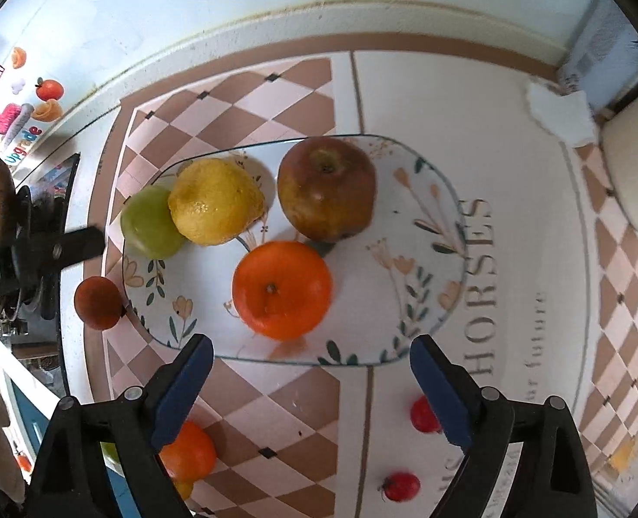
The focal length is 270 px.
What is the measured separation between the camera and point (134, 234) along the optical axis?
16.9cm

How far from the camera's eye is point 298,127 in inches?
8.64

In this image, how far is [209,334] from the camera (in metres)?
0.192

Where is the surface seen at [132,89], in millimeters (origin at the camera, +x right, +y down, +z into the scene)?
(-266, -247, 257)

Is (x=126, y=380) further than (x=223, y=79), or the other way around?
(x=223, y=79)

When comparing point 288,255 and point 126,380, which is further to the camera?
point 126,380

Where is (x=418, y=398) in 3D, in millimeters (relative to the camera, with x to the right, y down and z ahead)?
(78, 108, 179)

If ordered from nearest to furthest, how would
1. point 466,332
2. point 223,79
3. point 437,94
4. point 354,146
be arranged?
point 354,146 → point 466,332 → point 437,94 → point 223,79

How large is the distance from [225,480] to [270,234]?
0.823 feet

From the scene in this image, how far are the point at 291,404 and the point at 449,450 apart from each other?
0.146 m

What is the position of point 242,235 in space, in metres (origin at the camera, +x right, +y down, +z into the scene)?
(-0.061, -0.018, 0.207)

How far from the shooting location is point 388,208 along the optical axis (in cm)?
19.1

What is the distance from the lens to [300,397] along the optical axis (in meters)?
0.193

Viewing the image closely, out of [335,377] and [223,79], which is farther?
[223,79]

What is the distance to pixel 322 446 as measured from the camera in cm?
18.5

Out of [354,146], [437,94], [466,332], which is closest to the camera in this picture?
[354,146]

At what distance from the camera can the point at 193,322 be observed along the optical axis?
0.200 meters

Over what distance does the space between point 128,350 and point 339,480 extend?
0.249 metres

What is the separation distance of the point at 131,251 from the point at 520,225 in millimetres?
347

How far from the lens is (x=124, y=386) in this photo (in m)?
0.220

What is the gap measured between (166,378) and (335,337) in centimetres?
12.3

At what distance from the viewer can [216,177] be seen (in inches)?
6.10

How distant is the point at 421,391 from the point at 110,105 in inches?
21.24
